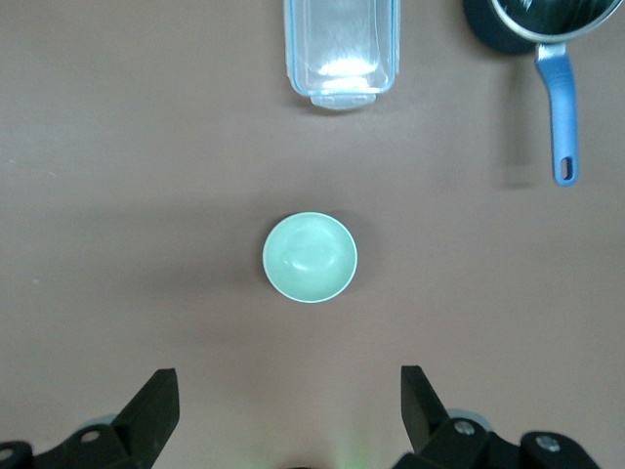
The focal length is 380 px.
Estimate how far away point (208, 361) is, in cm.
62.3
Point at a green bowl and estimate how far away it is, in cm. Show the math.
Location: (309, 253)
Endpoints: (263, 257), (356, 257)
Size in pixels = 356 - 263 = 93 px
Actual size ≈ 13.8 cm
Depth = focal length × actual size / size in pixels = 380 × 13.8 / 93 = 56.4 cm
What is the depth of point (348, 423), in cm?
64.8
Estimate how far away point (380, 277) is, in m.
0.60
